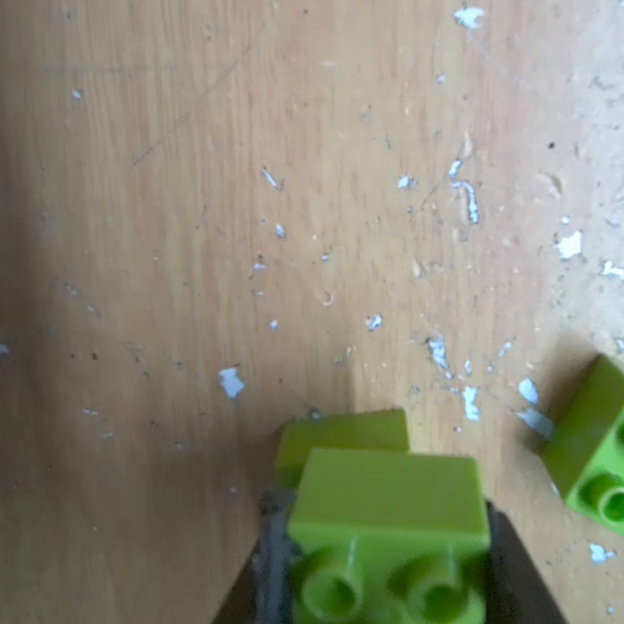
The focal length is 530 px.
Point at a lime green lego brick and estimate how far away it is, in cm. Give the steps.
Position in the image: (378, 430)
Edges: (274, 460), (405, 418)
Size in pixels = sqrt((405 - 274)^2 + (460 - 418)^2) = 138 px
Physical size: about 3.3 cm
Depth = focal length * physical size / size in pixels = 530 * 3.3 / 138 = 12.7 cm
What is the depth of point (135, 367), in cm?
13.4
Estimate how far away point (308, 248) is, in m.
0.13
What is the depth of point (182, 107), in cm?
12.3
